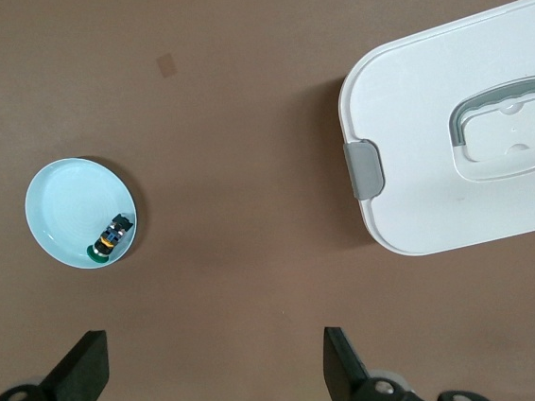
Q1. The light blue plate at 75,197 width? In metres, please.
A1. Best guess: 0.185 m.

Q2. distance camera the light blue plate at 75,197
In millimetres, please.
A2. I'd say 594 mm.

